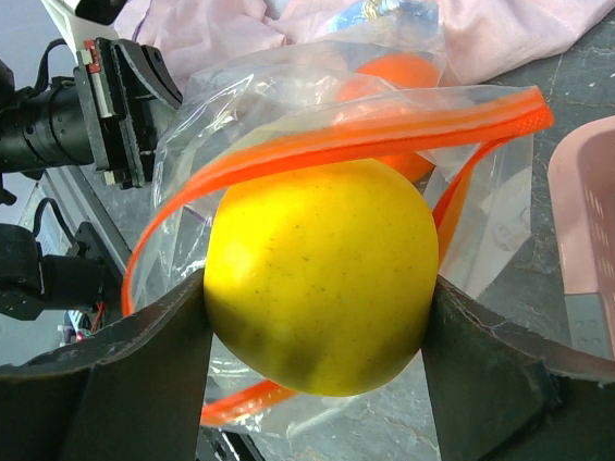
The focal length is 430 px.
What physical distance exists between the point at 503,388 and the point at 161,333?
0.223 ft

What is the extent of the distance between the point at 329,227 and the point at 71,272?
0.456 m

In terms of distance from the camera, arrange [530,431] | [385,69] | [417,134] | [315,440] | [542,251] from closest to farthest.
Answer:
[530,431] < [417,134] < [542,251] < [385,69] < [315,440]

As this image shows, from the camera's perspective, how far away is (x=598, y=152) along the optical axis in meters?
0.168

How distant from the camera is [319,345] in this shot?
0.115m

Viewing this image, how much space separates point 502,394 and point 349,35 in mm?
280

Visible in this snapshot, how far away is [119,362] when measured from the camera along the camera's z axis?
0.073 meters

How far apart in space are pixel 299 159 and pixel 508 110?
5.6cm

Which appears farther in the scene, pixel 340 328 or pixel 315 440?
pixel 315 440

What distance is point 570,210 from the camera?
158 millimetres

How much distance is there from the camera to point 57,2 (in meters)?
0.275

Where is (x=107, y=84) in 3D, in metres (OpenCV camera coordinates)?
(-0.131, -0.096, 0.280)

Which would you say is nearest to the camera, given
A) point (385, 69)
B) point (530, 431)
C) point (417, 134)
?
point (530, 431)

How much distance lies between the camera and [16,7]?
1.898ft

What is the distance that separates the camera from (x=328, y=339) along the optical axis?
114mm

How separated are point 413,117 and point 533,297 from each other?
0.171 metres

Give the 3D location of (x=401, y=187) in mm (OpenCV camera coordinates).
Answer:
(27, -12, 121)

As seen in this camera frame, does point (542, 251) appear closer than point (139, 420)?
No

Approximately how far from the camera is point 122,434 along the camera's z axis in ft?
0.241

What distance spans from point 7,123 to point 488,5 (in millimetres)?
331

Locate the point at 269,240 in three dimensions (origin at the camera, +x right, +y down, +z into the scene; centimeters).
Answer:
(-1.0, 0.3, 11.3)

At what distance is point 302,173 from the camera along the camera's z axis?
12.0 centimetres

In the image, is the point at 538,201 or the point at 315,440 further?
the point at 315,440
